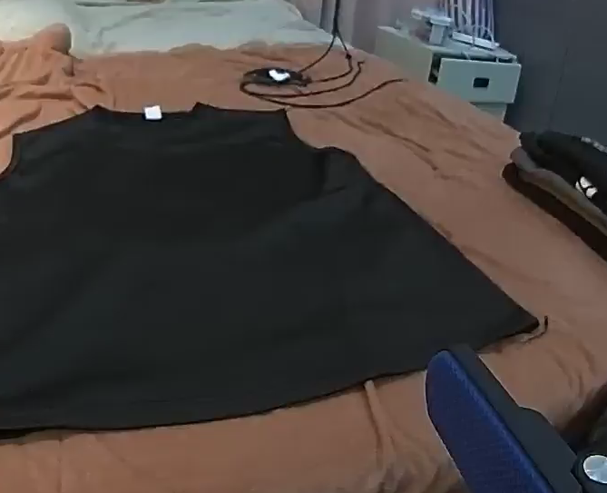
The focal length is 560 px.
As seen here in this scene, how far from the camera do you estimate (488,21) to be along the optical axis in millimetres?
2002

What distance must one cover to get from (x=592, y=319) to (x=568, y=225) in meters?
0.212

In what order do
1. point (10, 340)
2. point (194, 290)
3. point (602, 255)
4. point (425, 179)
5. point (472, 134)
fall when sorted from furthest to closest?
point (472, 134)
point (425, 179)
point (602, 255)
point (194, 290)
point (10, 340)

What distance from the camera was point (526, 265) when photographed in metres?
0.619

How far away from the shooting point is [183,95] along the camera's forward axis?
91.5 cm

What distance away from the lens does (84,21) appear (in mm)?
1378

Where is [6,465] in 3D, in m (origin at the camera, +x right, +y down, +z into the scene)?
(-0.177, 0.143, 0.297)

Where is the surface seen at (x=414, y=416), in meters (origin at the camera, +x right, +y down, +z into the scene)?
(0.086, 0.127, 0.406)

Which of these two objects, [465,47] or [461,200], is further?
[465,47]

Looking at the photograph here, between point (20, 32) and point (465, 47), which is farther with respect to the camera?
point (465, 47)

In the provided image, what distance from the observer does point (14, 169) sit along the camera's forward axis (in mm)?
646

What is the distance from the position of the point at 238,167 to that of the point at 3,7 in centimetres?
92.5

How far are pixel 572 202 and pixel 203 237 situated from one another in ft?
1.601

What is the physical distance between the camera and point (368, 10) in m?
2.004

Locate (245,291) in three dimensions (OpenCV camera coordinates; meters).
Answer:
(-0.051, 0.041, 0.499)

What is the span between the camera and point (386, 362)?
0.444 meters

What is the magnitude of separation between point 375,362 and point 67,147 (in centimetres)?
52.5

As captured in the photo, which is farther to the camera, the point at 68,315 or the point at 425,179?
the point at 425,179

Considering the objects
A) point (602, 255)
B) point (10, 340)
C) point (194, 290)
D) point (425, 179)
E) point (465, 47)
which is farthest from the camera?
point (465, 47)

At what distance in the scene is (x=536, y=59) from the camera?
6.198ft

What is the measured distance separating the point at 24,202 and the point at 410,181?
0.507m

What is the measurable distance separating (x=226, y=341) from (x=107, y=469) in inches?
5.90

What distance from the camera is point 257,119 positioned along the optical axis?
873 millimetres
